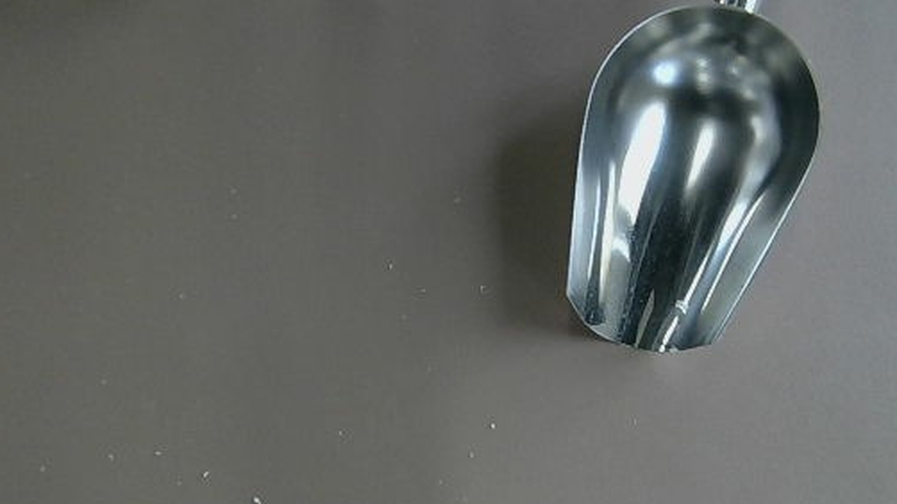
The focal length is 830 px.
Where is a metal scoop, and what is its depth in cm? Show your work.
Pixel: (701, 117)
Edges: (596, 79), (814, 133)
Size in the image = √((814 - 596)² + (133 - 79)²) = 225 px
Physical size ≈ 9.3 cm
Distance = focal length × physical size / size in the image = 830 × 9.3 / 225 = 34.3 cm
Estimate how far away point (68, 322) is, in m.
0.39
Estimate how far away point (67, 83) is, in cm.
39.3
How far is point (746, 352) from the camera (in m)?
0.38
